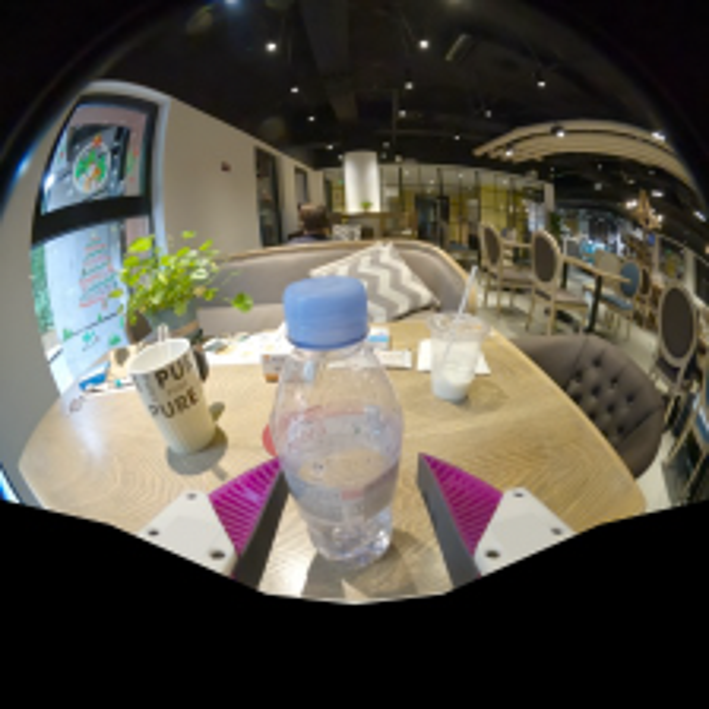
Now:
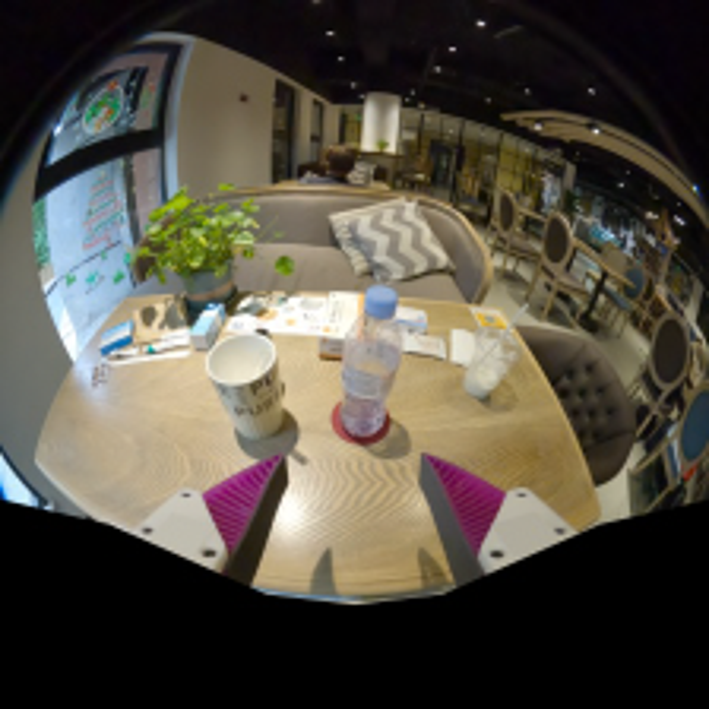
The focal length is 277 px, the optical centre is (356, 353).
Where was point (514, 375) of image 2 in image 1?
[500, 373]
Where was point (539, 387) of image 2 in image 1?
[534, 381]
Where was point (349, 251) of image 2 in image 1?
hidden
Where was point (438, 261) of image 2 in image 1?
[420, 298]
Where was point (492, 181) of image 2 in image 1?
[477, 223]
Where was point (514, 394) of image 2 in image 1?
[501, 391]
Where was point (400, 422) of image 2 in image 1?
hidden
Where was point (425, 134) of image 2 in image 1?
[407, 189]
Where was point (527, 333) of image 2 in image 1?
[521, 343]
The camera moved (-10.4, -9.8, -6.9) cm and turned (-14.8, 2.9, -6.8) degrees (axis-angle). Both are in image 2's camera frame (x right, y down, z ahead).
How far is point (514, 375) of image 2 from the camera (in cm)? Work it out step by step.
In image 1: (500, 373)
Lens distortion: too large to triangulate
Estimated depth ≈ 51.4 cm
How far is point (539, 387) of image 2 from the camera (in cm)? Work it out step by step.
In image 1: (534, 381)
Lens distortion: too large to triangulate
Estimated depth ≈ 49.1 cm
